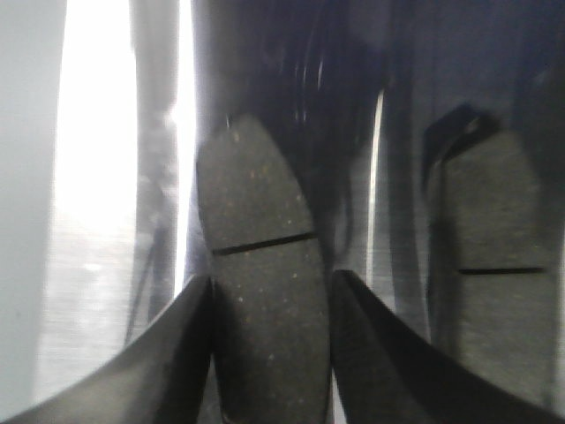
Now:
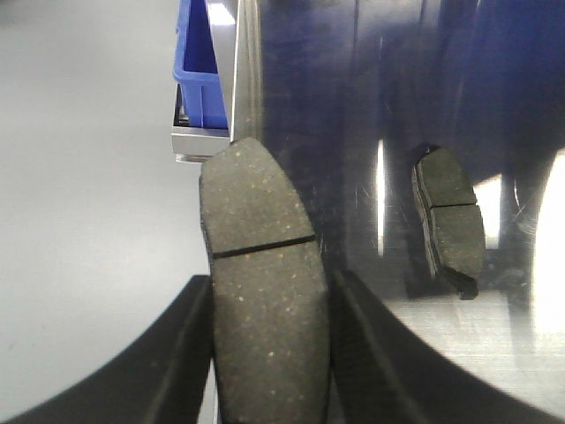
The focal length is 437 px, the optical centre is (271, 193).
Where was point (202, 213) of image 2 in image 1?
moved
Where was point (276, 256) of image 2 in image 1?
moved
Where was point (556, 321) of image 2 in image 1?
out of view
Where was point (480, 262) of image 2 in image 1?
[534, 393]
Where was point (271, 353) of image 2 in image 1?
moved
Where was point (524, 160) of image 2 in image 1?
out of view
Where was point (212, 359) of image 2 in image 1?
on the gripper
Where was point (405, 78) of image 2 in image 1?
out of view
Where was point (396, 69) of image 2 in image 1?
out of view
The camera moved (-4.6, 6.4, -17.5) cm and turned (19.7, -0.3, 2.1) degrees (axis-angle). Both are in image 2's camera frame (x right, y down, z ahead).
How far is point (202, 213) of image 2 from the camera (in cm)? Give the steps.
In image 1: it moved, so can't triangulate
Depth ≈ 13.1 cm
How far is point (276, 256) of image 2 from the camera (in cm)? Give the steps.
In image 1: it moved, so can't triangulate
Depth ≈ 11.8 cm
